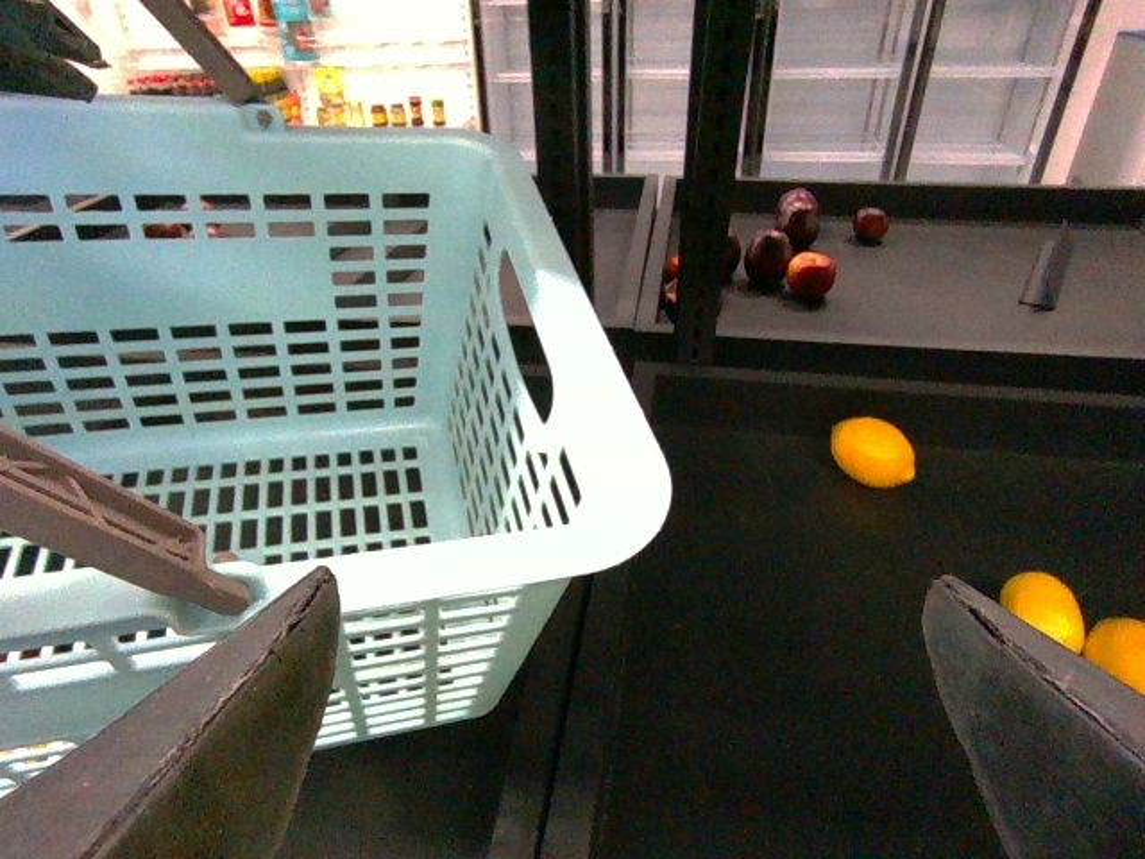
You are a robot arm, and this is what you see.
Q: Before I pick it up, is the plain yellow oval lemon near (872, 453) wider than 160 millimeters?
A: No.
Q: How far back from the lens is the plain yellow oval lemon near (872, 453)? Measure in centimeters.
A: 74.5
